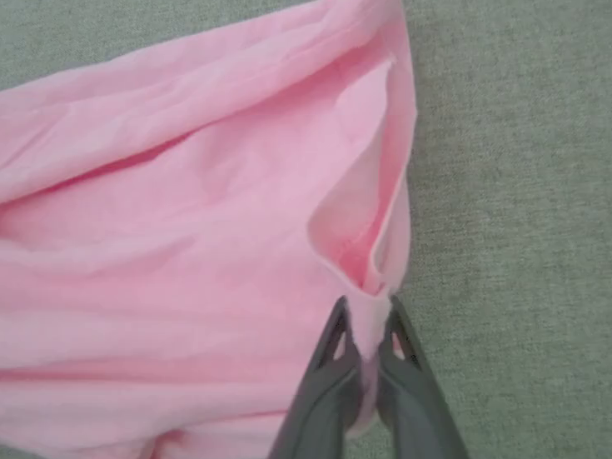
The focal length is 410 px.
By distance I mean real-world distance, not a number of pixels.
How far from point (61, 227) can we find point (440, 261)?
5.53 inches

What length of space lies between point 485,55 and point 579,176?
5.9 cm

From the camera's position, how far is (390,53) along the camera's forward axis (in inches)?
6.18

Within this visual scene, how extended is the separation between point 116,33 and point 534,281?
0.213 metres

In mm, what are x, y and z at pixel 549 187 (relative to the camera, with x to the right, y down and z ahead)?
(82, -15, 131)

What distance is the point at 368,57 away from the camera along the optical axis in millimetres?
160

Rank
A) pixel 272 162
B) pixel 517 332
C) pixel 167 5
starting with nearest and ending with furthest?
pixel 517 332
pixel 272 162
pixel 167 5

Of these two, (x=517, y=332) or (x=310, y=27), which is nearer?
(x=517, y=332)

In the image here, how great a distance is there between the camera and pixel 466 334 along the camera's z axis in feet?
0.400

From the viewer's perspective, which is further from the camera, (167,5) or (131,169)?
(167,5)

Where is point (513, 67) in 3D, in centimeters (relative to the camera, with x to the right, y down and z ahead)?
(7.6, -6.0, 15.0)

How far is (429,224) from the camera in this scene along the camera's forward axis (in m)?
0.136

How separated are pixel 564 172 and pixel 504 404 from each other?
0.080 metres

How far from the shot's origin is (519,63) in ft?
0.493

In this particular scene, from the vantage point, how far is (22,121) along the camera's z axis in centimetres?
18.7

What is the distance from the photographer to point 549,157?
134 mm

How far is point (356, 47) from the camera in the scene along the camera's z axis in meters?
0.158

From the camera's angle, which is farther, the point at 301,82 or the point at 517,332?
the point at 301,82

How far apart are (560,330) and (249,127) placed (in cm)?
13.0

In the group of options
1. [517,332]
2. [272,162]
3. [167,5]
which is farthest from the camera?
[167,5]

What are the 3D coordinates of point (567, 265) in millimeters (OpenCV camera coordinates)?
(84, 11, 121)

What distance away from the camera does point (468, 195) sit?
0.447 ft
